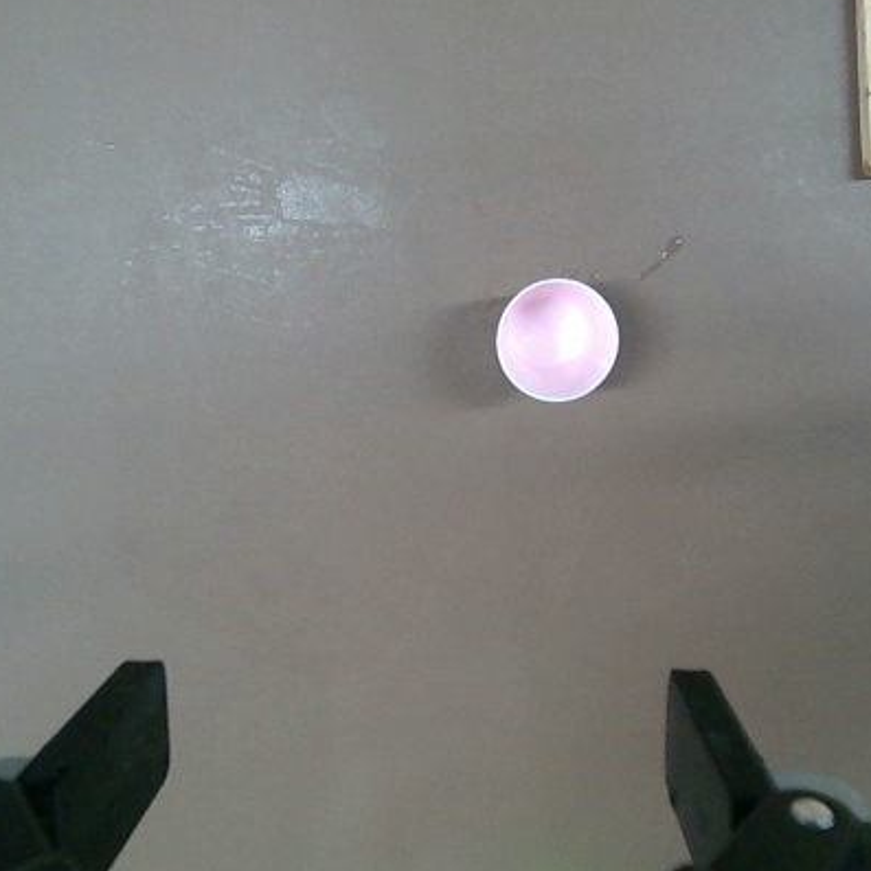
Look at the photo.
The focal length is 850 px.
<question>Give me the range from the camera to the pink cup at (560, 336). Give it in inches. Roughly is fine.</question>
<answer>About 23 inches from the camera.</answer>
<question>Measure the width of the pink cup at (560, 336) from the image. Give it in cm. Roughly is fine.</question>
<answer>The pink cup at (560, 336): about 8 centimetres.</answer>
